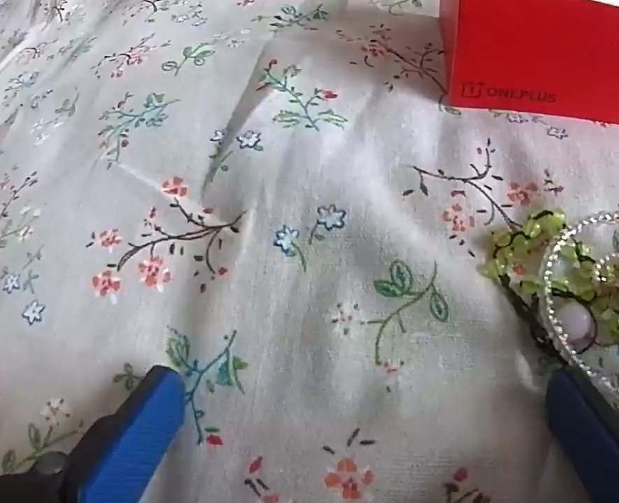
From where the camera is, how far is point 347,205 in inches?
5.43

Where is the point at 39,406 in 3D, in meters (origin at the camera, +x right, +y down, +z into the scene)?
(-0.086, 0.047, 0.108)

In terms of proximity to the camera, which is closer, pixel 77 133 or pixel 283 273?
pixel 283 273

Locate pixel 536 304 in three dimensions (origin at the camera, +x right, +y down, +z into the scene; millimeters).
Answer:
(65, 16, 112)

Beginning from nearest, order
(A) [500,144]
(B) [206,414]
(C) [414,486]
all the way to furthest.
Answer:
1. (C) [414,486]
2. (B) [206,414]
3. (A) [500,144]

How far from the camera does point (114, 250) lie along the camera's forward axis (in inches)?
5.50

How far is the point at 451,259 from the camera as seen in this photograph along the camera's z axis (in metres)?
0.123

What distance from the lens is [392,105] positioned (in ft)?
0.541

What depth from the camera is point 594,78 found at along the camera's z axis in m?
0.136

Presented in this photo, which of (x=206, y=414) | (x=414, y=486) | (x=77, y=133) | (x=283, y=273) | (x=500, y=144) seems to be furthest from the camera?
(x=77, y=133)

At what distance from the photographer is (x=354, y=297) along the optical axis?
0.393 feet

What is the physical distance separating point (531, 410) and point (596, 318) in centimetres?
3.7

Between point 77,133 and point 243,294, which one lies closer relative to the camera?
point 243,294

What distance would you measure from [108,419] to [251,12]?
0.757 feet

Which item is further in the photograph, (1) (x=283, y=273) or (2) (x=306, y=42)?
(2) (x=306, y=42)

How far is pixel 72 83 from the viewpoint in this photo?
0.227 metres

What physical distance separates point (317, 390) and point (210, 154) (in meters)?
0.098

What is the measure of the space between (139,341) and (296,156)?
8.3 centimetres

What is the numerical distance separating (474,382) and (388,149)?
0.088 metres

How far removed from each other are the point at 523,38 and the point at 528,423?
0.436 feet

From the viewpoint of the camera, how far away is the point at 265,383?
0.357 feet

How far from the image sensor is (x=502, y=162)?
0.468ft

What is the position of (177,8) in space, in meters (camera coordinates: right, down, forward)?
(-0.096, -0.167, 0.255)
